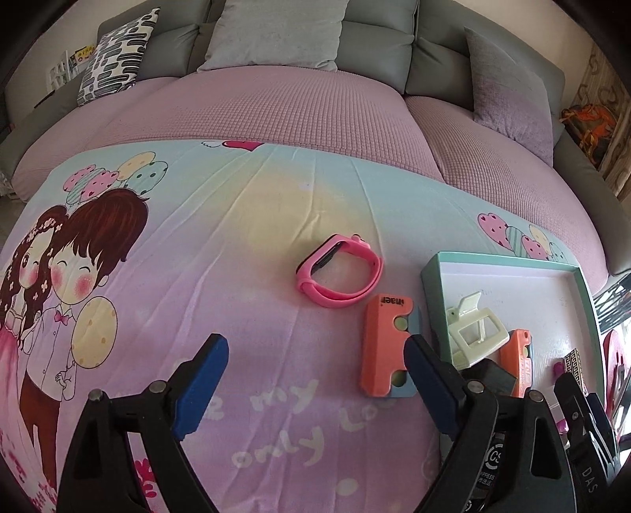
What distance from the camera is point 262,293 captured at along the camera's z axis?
0.561 ft

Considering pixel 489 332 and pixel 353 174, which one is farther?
pixel 353 174

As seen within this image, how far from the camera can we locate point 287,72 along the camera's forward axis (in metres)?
0.437

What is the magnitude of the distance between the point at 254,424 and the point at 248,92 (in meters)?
0.508

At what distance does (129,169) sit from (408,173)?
0.359m

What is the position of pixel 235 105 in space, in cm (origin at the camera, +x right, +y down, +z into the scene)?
(-13.6, -28.6, 33.1)

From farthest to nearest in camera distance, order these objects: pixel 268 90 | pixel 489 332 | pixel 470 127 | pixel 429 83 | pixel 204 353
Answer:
pixel 429 83 > pixel 470 127 > pixel 268 90 > pixel 489 332 > pixel 204 353

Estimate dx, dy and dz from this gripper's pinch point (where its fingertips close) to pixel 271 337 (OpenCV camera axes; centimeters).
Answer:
(-2.9, 0.9, 2.7)

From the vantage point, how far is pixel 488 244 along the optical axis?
0.220 meters

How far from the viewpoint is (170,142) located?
26.2 cm

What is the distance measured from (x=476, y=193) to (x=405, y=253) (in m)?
0.258

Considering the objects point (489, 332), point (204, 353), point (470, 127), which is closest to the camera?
point (204, 353)

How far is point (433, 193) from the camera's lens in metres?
0.252

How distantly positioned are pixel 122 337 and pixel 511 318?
341 mm

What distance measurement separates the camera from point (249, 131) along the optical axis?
300 millimetres

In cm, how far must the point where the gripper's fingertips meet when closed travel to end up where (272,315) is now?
4.5

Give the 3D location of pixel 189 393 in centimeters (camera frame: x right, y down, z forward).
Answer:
(-4.4, 4.3, 7.0)

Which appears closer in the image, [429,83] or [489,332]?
[489,332]

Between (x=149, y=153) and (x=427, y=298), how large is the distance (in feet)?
1.215

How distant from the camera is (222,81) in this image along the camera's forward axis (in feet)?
1.304

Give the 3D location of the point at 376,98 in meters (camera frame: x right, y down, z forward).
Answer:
(0.137, -0.383, 0.422)

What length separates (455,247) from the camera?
0.693 feet

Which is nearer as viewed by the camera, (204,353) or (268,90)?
(204,353)

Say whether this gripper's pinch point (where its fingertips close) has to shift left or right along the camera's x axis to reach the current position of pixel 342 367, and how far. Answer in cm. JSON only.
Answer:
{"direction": "right", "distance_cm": 1.9}

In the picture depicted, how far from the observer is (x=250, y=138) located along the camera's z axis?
29.9cm

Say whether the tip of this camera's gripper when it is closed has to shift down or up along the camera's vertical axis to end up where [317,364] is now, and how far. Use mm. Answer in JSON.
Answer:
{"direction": "down", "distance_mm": 26}

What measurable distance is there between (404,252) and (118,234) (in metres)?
0.270
